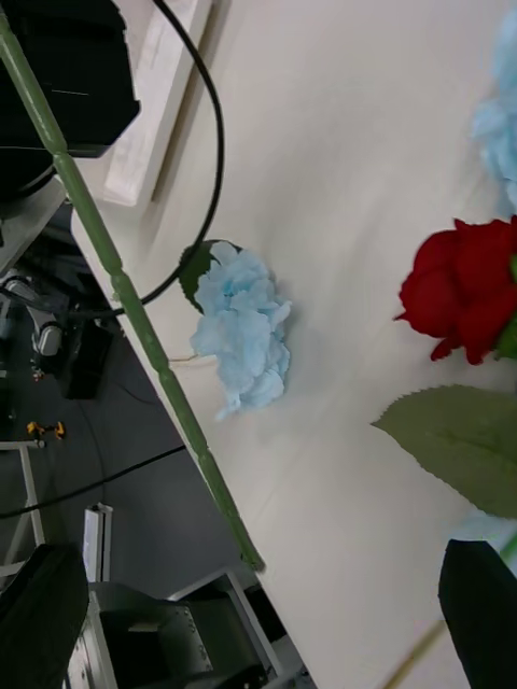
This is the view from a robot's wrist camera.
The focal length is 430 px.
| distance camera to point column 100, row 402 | 2572 mm |
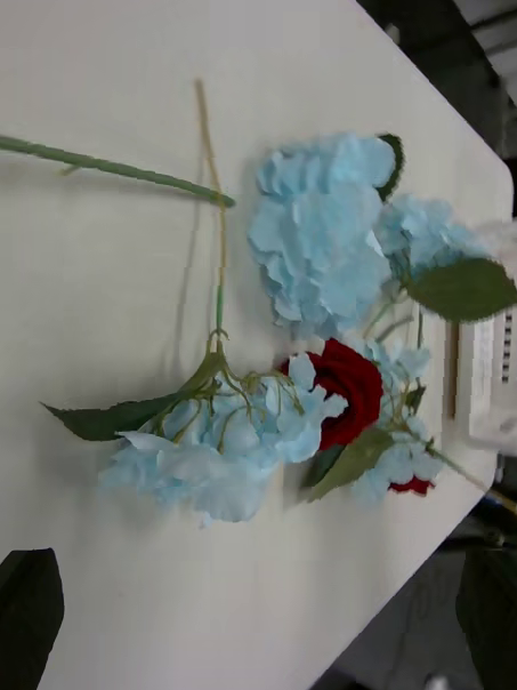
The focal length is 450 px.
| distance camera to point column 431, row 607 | 2743 mm |
